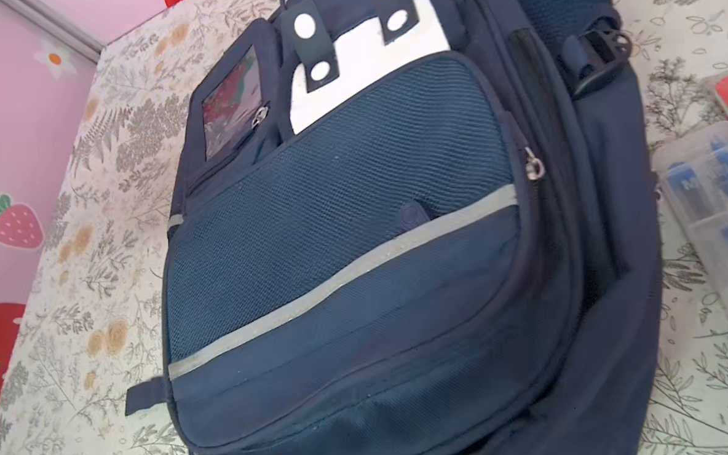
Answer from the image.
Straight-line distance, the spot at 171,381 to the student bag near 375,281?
Around 0.156 m
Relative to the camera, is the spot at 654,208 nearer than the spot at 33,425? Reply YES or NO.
YES
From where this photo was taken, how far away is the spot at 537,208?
Around 0.169 m
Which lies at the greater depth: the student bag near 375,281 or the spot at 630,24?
The spot at 630,24
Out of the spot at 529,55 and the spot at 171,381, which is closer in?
The spot at 529,55
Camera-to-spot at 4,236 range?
Around 0.652 m
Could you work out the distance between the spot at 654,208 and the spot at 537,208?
Around 0.052 m
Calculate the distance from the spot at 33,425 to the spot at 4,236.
Around 0.295 m
